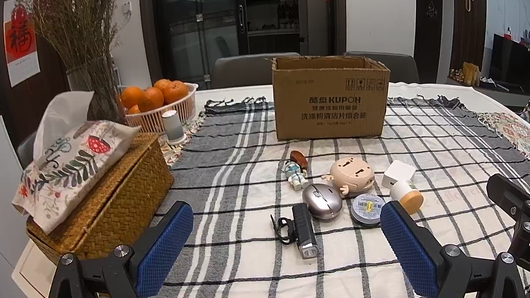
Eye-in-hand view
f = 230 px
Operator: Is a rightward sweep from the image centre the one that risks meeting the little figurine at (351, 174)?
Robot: Yes.
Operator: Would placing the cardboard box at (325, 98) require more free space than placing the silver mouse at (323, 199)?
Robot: Yes.
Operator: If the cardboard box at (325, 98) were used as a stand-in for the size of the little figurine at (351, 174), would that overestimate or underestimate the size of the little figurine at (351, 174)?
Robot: Overestimate.
